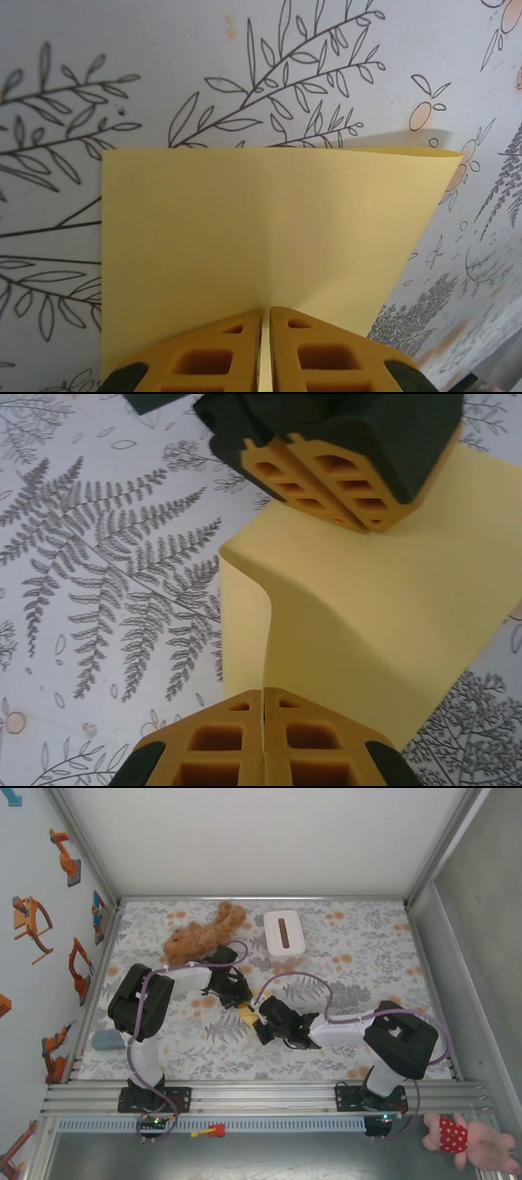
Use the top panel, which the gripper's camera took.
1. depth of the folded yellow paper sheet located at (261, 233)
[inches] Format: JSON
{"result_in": 2.9}
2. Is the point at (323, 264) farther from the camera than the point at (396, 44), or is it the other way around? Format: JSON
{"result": "point at (323, 264)"}
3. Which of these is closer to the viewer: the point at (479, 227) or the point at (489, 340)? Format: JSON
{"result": "point at (479, 227)"}
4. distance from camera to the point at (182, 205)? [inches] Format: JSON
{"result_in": 2.4}
